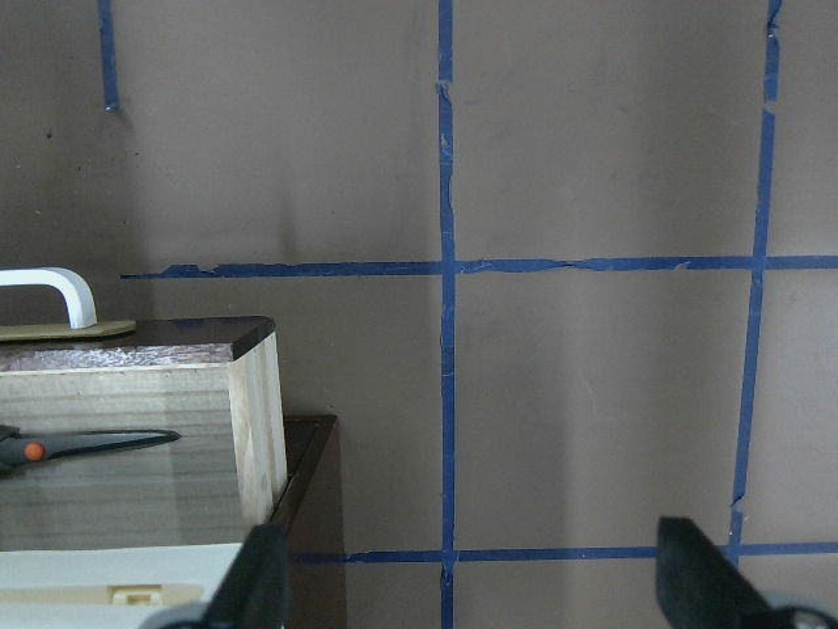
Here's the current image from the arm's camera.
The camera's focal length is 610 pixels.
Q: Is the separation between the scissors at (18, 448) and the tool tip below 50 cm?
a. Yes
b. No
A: a. Yes
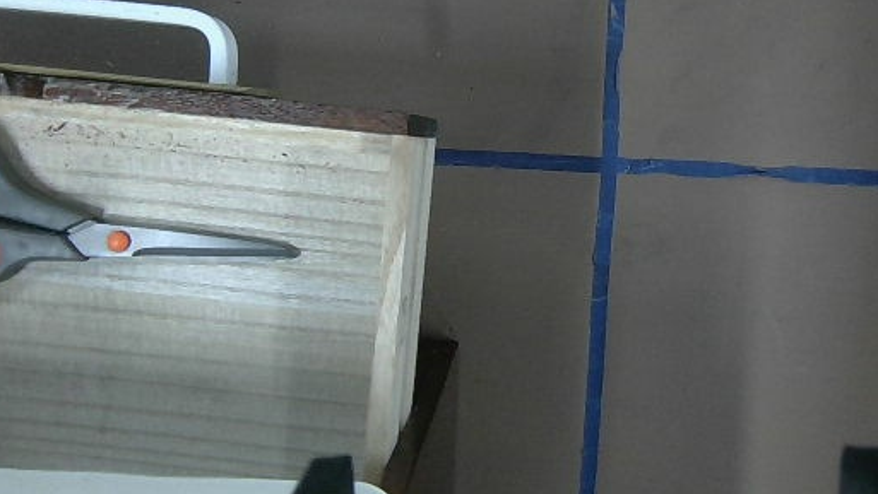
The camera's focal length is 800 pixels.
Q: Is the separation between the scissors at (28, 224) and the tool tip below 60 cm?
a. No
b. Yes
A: b. Yes
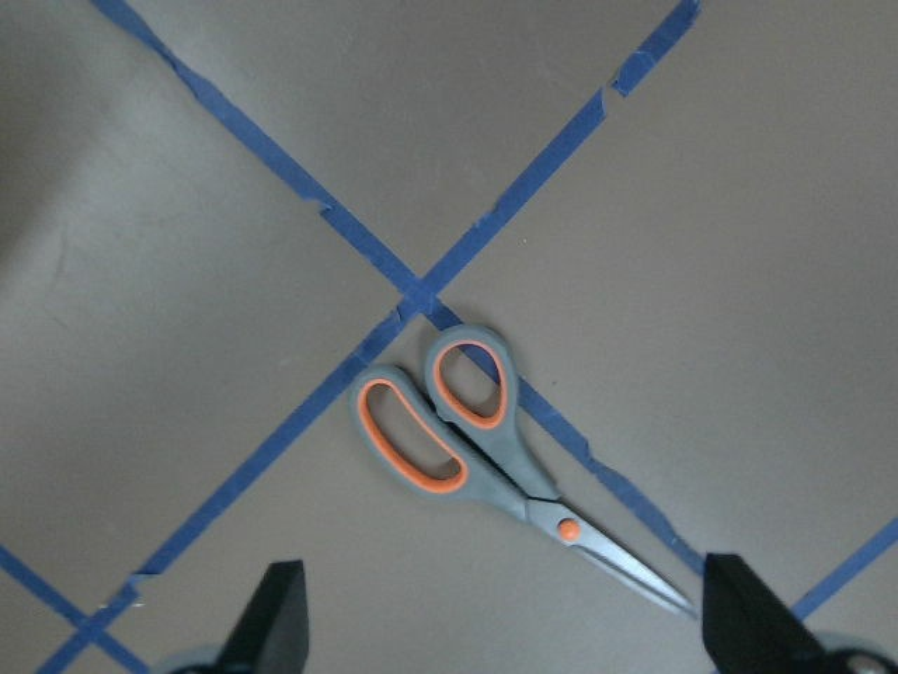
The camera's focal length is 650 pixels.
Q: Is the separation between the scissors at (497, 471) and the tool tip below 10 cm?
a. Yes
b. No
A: b. No
